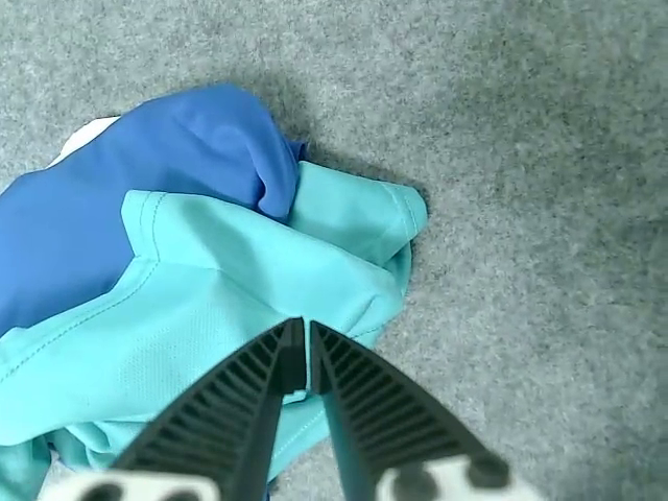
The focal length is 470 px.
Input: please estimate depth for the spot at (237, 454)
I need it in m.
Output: About 0.083 meters
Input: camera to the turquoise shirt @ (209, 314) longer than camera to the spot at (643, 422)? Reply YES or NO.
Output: NO
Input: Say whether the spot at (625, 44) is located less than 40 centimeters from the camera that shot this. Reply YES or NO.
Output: YES
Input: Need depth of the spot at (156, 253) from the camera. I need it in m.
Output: About 0.217 meters
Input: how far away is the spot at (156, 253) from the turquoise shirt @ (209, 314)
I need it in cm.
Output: About 4.2 centimeters
